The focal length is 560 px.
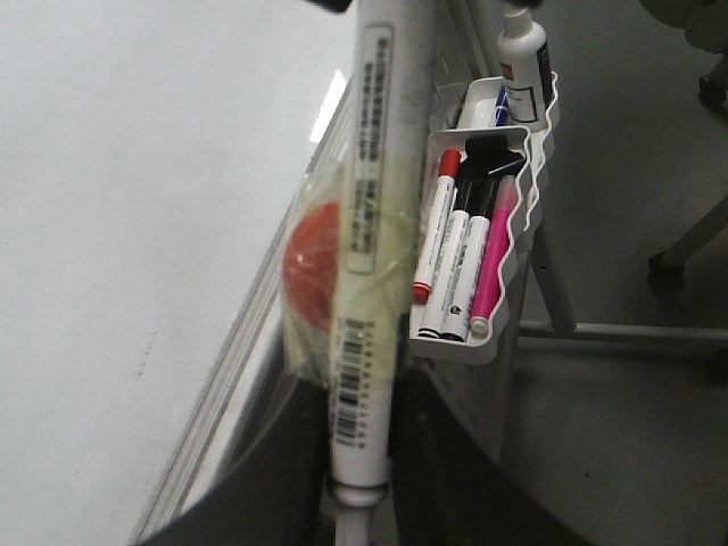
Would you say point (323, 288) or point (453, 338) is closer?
point (323, 288)

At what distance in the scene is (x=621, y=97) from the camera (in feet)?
4.663

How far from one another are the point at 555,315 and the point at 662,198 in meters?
0.444

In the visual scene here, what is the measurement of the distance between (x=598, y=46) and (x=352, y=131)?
1.697 m

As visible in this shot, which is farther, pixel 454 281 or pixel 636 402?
pixel 636 402

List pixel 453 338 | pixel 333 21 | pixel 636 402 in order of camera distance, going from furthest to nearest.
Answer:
pixel 636 402
pixel 453 338
pixel 333 21

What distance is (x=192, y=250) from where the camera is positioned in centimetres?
22.6

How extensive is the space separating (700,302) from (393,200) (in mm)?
1124

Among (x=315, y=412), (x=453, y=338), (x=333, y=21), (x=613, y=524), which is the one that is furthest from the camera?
(x=613, y=524)

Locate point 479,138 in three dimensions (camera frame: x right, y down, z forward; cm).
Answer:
(9.4, -9.2, 46.0)

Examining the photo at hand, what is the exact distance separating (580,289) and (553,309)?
0.215 m

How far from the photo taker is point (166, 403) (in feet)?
0.656

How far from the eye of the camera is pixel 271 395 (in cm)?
21.7

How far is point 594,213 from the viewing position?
123.9 centimetres

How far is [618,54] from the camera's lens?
152.2cm

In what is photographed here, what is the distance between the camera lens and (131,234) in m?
0.219

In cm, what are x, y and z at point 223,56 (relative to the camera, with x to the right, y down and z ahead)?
(-6.8, -9.3, 27.0)

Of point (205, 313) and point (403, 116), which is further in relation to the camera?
point (205, 313)

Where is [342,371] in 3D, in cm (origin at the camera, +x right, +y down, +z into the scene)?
(-0.4, 2.2, 10.3)

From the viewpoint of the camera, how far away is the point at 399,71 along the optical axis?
97 millimetres

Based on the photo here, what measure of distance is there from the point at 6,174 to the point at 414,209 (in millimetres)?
180

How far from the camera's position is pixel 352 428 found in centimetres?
10.4

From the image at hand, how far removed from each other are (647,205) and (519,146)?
2.918ft
